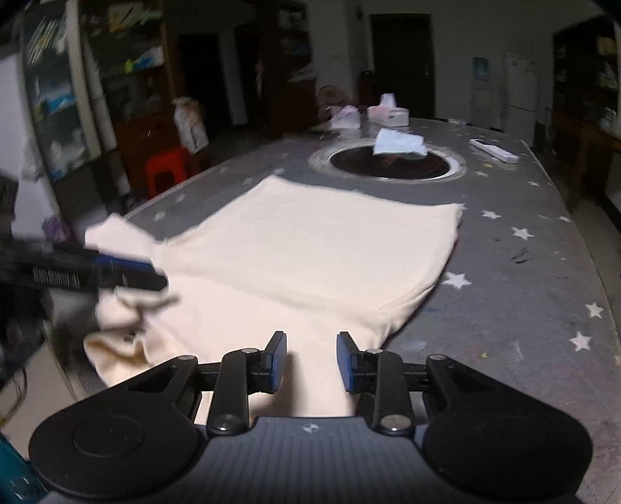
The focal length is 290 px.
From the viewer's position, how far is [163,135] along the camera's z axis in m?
1.939

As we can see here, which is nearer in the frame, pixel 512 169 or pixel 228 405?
pixel 228 405

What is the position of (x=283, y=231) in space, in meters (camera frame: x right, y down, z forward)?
(-0.028, -0.040, 0.311)

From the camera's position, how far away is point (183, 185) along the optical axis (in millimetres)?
525

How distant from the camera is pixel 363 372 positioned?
97 millimetres

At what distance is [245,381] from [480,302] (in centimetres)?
20.3

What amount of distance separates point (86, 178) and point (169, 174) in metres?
0.623

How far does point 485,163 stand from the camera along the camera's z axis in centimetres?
49.3

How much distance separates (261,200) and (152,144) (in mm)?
2085

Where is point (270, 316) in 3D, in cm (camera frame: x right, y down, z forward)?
(-2.9, 3.6, 21.3)

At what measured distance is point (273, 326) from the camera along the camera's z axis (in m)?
0.205

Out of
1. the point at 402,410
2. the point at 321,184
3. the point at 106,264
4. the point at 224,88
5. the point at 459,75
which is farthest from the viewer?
the point at 224,88

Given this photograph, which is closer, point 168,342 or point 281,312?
point 168,342

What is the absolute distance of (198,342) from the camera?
0.640ft

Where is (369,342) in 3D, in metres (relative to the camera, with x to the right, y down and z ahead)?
(0.038, 0.047, 0.178)

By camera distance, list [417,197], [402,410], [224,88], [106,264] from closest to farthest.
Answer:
1. [402,410]
2. [106,264]
3. [417,197]
4. [224,88]

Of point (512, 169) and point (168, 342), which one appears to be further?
point (512, 169)

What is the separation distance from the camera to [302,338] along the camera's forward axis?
192 mm

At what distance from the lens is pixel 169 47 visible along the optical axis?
5.608ft

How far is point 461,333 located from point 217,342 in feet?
0.581

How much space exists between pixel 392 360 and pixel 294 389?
0.089 meters

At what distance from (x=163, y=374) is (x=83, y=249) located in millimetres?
220

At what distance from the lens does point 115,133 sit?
5.124 ft
